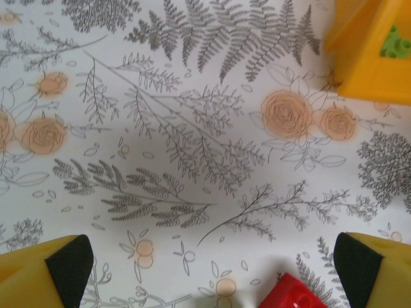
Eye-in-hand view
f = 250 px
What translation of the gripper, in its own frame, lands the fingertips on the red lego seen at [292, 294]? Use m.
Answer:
Move 0.048 m to the right, 0.065 m down and 0.025 m forward.
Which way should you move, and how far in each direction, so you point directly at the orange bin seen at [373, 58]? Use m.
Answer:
Translate 0.099 m to the right and 0.059 m up.
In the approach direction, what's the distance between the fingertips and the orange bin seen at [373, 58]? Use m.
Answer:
Roughly 0.092 m ahead of the tips.
